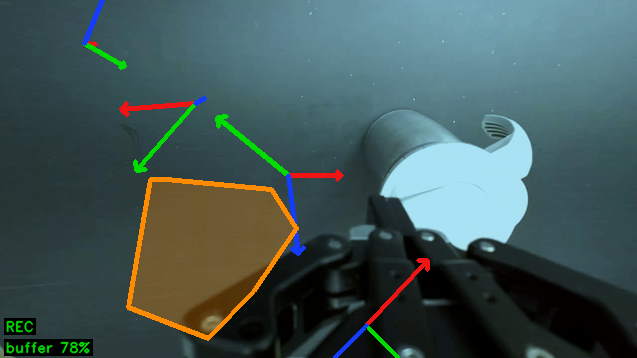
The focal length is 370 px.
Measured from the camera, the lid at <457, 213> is 0.22 metres away.
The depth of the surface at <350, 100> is 0.45 metres.
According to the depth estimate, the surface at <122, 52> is 0.46 metres from the camera.
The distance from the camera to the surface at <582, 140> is 0.45 metres.
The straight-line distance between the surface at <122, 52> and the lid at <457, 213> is 0.45 metres.
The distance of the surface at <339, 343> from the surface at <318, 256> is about 0.03 metres.
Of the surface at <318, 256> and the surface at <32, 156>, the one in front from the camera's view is the surface at <318, 256>.
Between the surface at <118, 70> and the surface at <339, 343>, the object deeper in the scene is the surface at <118, 70>.
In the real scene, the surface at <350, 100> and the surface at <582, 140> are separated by 0.29 metres, point to point.
